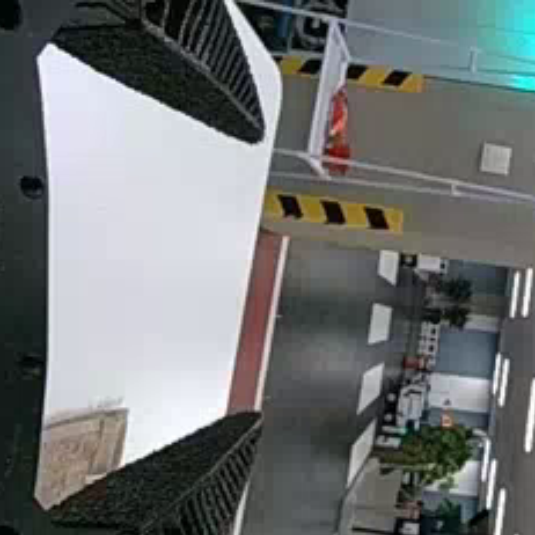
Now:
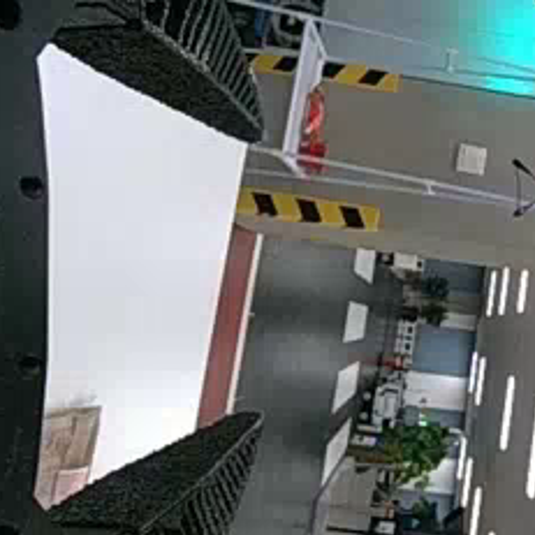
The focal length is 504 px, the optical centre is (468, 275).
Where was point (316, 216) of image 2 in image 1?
[340, 218]
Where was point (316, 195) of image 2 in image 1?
[340, 197]
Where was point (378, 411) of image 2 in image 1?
[403, 412]
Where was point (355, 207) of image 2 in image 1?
[379, 208]
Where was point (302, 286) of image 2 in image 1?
[327, 287]
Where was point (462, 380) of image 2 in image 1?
[485, 382]
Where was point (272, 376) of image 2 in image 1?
[298, 376]
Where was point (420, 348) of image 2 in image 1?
[443, 350]
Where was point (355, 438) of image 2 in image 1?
[380, 440]
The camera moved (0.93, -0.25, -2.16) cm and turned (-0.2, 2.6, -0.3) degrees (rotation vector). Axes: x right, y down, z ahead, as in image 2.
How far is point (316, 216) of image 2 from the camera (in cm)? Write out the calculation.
Same point in image 1: (340, 218)
Lens distortion: small
Corrected for the turn = (340, 218) rotated by (0.2, -2.6, 0.3) degrees = (316, 215)
Shift in y = 215 - 216 = -1 px, too small to triangulate
Depth by eye ~ 217.2 cm
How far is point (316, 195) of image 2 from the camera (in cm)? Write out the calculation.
Same point in image 1: (340, 197)
Lens distortion: small
Corrected for the turn = (340, 197) rotated by (0.2, -2.6, 0.3) degrees = (316, 193)
Shift in y = 193 - 195 = -2 px, too small to triangulate
Depth by eye ~ 214.9 cm
